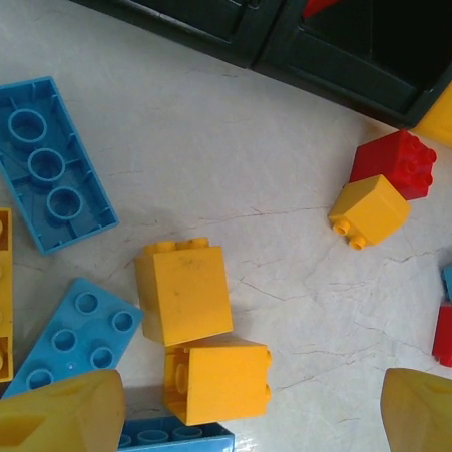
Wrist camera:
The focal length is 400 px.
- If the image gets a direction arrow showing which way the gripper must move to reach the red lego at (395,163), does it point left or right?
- Right
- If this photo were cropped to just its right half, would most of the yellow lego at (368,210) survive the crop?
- Yes
